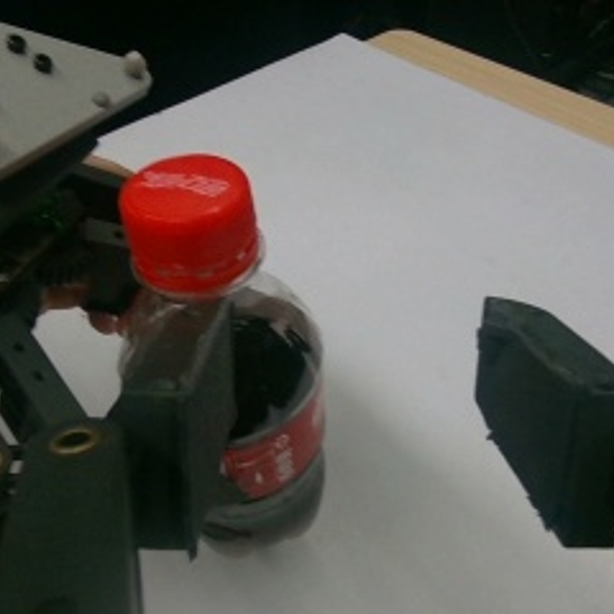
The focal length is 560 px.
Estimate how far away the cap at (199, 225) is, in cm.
12.9
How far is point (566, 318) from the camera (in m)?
0.343
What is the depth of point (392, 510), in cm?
27.1
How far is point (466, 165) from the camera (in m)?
0.452
